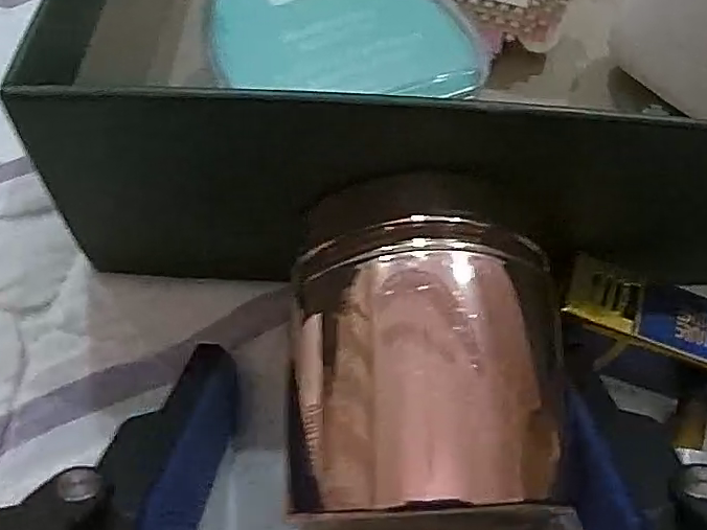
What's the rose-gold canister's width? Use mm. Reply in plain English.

Best guess: 41 mm.

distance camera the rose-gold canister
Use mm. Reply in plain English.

Somewhere near 91 mm.

